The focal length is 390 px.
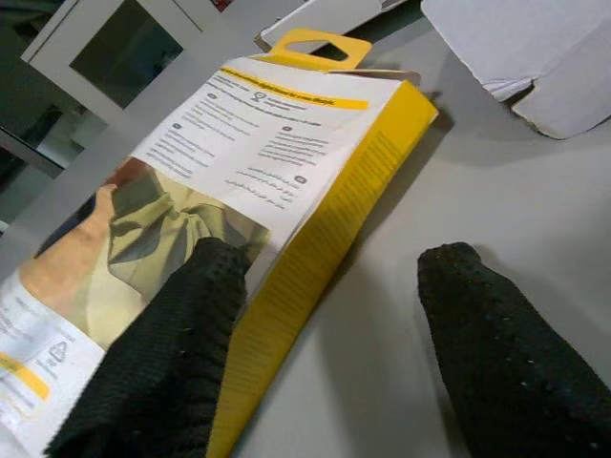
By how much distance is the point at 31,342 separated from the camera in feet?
0.410

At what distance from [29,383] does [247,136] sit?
110mm

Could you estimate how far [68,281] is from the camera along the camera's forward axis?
0.131 meters

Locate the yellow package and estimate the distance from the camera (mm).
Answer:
(239, 182), 132 mm

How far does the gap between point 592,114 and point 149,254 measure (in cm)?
13.1

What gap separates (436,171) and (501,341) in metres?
0.070

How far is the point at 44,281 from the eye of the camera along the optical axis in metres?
0.132

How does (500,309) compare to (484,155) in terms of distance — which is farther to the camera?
(484,155)

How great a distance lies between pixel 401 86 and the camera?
0.403 ft

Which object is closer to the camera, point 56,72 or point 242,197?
point 242,197

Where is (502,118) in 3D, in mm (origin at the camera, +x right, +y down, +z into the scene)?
(60, -32, 119)

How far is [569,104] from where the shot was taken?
92mm

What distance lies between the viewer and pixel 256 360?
0.107 metres

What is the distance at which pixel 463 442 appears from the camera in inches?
2.92

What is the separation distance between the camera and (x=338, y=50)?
0.196m

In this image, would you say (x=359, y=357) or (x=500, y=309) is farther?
(x=359, y=357)

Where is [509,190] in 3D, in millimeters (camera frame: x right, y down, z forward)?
(53, -9, 101)

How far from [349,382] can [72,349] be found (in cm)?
8.9
